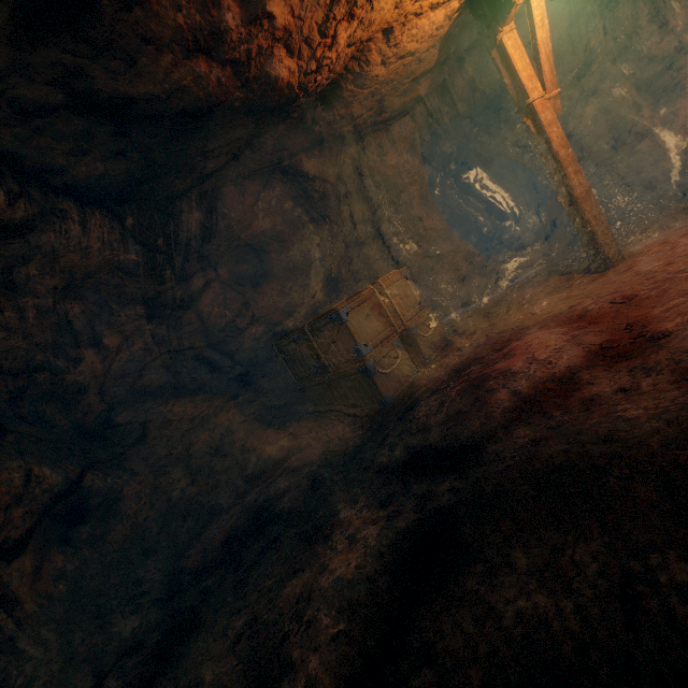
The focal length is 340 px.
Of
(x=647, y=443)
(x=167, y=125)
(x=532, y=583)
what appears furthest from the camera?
(x=167, y=125)

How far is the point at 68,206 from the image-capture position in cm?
497

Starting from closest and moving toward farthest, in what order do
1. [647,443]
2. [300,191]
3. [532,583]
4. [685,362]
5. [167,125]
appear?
[532,583], [647,443], [685,362], [167,125], [300,191]

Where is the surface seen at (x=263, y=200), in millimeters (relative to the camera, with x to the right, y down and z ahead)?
(-1928, -3455, 8281)

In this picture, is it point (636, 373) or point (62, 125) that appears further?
point (62, 125)

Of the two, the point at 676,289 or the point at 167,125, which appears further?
the point at 167,125

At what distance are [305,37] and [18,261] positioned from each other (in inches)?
182

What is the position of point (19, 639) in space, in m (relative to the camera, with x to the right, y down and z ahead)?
(-2.89, 2.64, 3.07)

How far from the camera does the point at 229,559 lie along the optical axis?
12.4 feet

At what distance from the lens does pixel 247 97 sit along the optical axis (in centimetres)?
427

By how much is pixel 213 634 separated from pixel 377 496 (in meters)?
1.67

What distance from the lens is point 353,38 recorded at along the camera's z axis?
4266 millimetres

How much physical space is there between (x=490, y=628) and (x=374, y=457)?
90.5 inches

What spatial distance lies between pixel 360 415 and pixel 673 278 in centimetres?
440

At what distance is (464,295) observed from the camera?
9.32 meters

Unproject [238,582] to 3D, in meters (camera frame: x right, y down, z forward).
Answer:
(-0.98, 2.20, 3.17)

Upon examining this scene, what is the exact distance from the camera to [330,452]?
4.92 metres

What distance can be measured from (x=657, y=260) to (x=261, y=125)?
21.5 feet

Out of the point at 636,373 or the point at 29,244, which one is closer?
the point at 636,373

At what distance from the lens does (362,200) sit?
970cm

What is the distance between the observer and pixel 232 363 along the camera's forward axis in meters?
8.27

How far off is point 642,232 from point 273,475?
7929 millimetres

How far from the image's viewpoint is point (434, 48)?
20.2 feet
